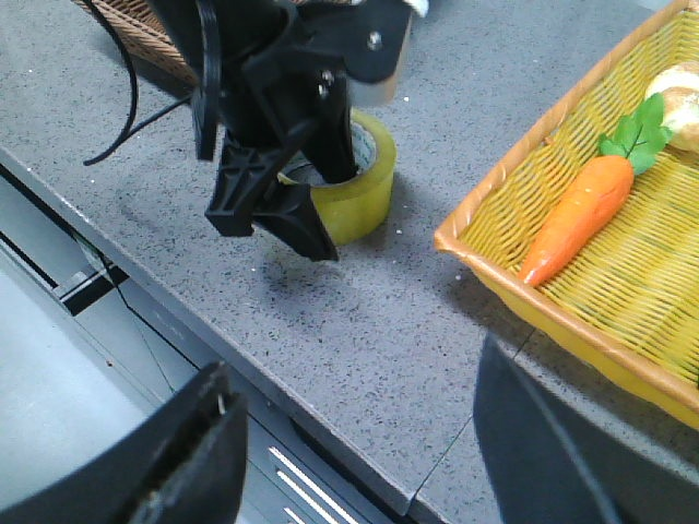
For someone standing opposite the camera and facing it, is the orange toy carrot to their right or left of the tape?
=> Left.
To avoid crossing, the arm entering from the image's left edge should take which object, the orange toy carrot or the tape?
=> The tape.
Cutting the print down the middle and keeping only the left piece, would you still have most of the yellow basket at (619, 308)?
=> No.
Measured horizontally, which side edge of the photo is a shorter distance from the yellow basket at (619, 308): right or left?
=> Right.
